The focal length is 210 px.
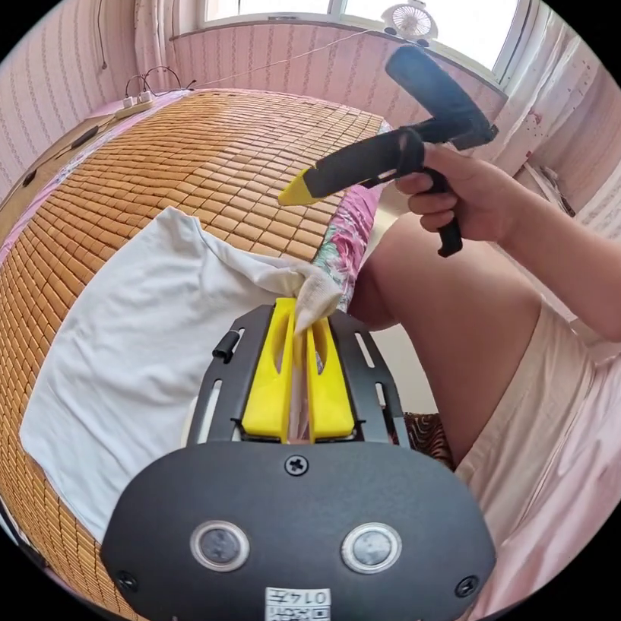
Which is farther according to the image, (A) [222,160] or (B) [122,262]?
(A) [222,160]

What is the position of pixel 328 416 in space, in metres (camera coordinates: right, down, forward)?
(0.006, 0.035, 0.066)

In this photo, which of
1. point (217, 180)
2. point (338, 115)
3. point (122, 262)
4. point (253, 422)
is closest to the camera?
point (253, 422)

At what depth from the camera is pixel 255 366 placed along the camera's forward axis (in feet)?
0.259

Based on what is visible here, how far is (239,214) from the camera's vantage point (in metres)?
0.304

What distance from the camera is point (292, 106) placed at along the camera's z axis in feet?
1.685

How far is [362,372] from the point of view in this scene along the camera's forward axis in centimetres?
7.9

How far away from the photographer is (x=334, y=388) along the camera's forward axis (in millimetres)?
75

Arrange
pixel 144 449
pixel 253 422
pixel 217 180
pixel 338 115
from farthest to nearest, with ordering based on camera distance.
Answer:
pixel 338 115
pixel 217 180
pixel 144 449
pixel 253 422

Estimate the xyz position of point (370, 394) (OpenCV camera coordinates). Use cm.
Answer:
(2.1, 3.0, 7.2)

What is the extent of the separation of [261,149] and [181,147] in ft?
0.707

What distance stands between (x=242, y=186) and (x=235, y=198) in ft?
0.118

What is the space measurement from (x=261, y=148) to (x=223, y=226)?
0.811 feet

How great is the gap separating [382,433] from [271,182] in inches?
15.68

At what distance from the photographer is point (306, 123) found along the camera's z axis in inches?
18.16

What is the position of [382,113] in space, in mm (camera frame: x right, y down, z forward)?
(432, -1127, 872)

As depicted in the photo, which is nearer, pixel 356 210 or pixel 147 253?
pixel 147 253

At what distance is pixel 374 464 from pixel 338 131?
672 millimetres

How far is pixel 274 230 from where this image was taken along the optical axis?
0.301 meters

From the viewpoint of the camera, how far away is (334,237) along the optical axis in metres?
0.316

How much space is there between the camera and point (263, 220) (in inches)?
12.02

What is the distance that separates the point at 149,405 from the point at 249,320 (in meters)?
0.209

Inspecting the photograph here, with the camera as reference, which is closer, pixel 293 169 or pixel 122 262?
pixel 122 262
